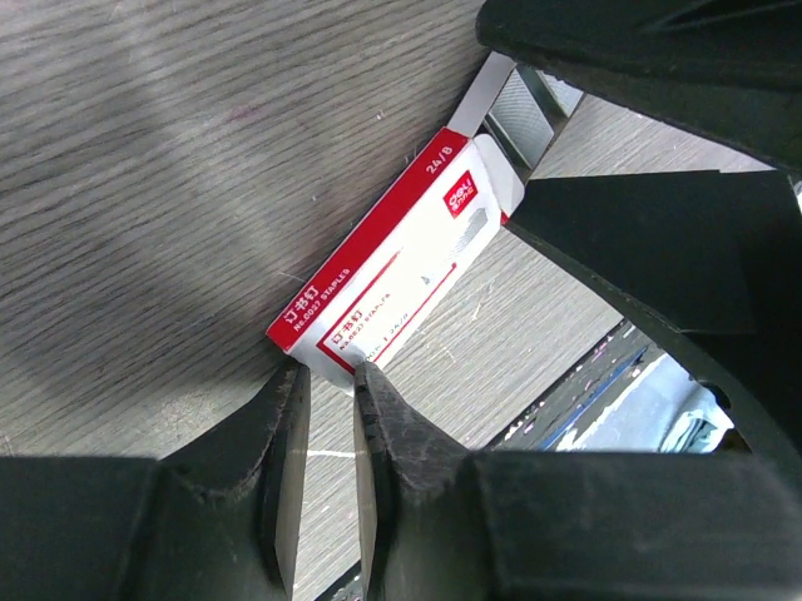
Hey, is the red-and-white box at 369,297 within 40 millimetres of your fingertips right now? yes
